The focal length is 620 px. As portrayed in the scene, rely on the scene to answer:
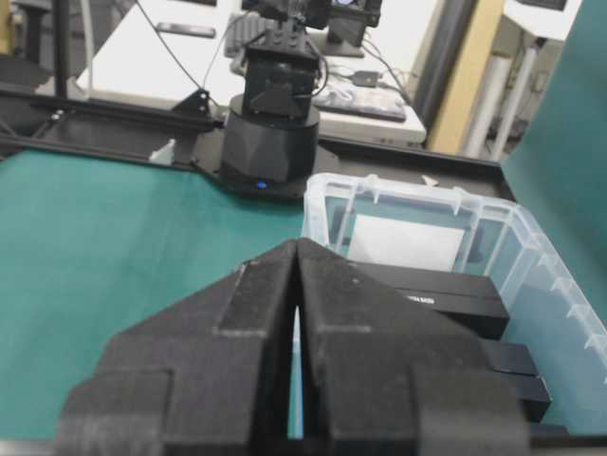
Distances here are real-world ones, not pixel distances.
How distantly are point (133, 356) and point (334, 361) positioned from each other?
2.7 centimetres

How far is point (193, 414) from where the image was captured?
78 millimetres

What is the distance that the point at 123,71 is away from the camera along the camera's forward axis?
112.7 cm

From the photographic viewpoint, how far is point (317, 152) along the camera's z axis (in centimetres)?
87.4

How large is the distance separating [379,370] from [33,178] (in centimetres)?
75.1

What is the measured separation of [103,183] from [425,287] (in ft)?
1.505

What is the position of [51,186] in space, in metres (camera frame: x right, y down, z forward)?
(-0.296, -0.060, 0.737)

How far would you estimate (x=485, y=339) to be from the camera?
1.527 feet

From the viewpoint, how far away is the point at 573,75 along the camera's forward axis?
73.2 centimetres

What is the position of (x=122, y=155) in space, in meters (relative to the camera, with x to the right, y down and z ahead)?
(-0.233, -0.107, 0.812)

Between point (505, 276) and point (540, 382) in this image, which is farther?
point (505, 276)

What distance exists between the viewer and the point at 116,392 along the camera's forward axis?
7.9cm

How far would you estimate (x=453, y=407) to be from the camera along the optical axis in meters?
0.077

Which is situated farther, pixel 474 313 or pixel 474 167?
pixel 474 167

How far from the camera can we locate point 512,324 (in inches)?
19.37

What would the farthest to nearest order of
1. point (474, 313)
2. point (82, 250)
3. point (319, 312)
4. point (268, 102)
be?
point (268, 102) → point (82, 250) → point (474, 313) → point (319, 312)

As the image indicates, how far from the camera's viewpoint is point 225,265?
25.78 inches

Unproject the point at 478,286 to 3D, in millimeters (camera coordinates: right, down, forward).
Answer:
(141, 39, 486)

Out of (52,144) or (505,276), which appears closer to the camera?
(505,276)

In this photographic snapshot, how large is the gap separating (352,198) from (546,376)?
19.9 centimetres

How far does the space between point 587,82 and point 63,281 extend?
0.602m

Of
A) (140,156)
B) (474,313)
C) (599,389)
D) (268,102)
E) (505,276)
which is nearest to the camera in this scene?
(599,389)

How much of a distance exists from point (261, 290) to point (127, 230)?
599mm
